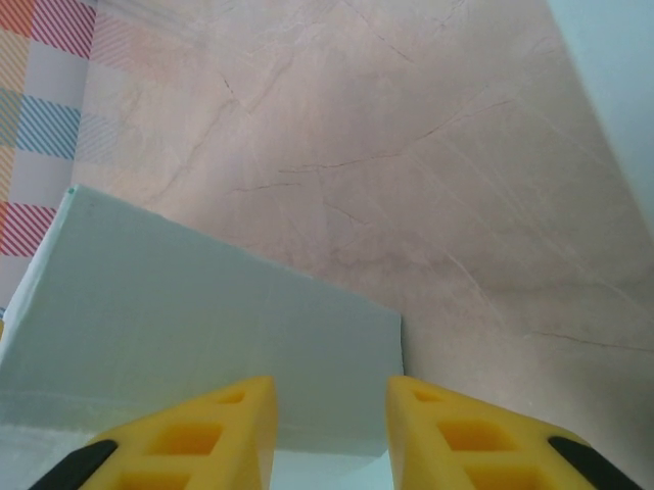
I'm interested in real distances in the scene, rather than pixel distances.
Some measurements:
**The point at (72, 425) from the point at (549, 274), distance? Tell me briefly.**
Best guess: 112 millimetres.

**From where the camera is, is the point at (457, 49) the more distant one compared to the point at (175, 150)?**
No.

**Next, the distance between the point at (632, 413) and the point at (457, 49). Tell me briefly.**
Estimated: 112 millimetres.

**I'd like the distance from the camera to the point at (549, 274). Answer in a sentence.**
It's 103 millimetres away.

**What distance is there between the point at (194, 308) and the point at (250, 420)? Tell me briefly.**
Somewhere around 31 millimetres.

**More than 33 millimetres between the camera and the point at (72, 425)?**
Yes.

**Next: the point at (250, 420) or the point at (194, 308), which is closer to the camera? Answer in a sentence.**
The point at (250, 420) is nearer.

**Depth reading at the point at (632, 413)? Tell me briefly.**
87 millimetres.

